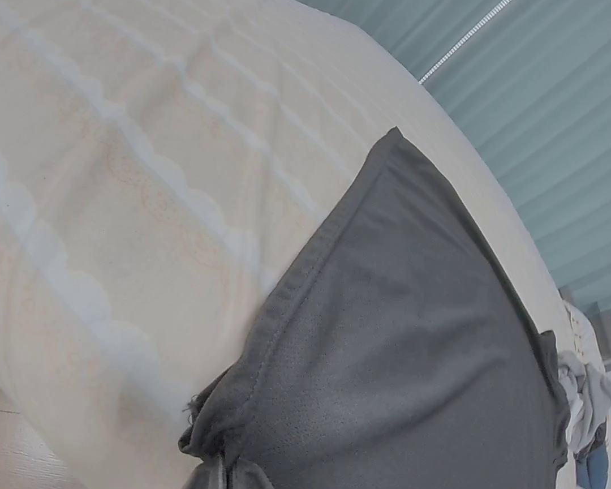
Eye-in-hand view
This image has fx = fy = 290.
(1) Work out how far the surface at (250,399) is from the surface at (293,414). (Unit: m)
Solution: 0.025 meters.
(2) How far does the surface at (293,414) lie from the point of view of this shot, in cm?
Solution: 11.8 centimeters.
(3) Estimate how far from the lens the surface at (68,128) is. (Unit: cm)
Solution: 12.1 centimeters.
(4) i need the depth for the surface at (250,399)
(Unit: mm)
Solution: 106 millimeters.
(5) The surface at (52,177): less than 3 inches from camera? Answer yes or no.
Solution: No.
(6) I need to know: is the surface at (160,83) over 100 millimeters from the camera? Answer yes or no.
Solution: Yes.
